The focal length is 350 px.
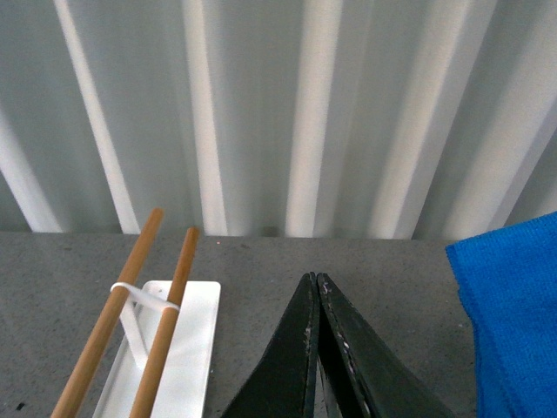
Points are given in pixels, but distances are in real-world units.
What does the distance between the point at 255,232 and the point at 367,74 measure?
0.322 meters

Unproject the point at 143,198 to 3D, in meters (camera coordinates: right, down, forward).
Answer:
(-0.222, -0.026, 0.567)

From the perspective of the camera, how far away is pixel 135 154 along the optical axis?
51.9 centimetres

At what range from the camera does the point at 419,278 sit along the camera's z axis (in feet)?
1.801

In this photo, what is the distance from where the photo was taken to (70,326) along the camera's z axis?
44.3 centimetres

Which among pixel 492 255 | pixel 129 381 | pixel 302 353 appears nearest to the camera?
pixel 302 353

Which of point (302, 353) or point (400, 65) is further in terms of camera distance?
point (400, 65)

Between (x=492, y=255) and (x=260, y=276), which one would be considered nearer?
(x=492, y=255)

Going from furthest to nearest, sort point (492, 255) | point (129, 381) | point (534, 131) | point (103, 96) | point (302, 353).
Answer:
point (534, 131) → point (103, 96) → point (129, 381) → point (492, 255) → point (302, 353)

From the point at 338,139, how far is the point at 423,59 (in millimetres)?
153

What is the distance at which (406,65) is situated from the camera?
0.475m

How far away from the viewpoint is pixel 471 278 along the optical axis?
24.4 cm

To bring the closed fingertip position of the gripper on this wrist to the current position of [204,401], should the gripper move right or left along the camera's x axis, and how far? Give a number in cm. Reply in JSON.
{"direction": "left", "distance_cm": 8.9}

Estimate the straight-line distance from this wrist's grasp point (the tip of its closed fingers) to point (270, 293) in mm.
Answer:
416

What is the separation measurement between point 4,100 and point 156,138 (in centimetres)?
19.7

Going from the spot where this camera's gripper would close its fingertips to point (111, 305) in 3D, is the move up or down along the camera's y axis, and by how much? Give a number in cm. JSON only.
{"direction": "down", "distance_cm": 5.7}

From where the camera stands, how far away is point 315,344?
71mm

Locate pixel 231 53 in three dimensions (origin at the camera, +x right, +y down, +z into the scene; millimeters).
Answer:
(-60, -203, 435)

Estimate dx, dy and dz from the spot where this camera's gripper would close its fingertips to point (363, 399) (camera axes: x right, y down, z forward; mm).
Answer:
(6, 10, -43)

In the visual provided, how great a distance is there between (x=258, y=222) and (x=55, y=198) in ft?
1.112

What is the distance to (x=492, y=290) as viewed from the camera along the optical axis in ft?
0.779

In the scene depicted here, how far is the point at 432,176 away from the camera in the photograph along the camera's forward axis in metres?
0.575

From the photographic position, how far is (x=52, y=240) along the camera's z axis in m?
0.584

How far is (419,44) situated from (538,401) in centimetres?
41.7

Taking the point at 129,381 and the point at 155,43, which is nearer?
the point at 129,381

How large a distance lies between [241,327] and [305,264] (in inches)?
6.19

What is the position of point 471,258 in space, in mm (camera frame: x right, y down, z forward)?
(137, 31, 245)
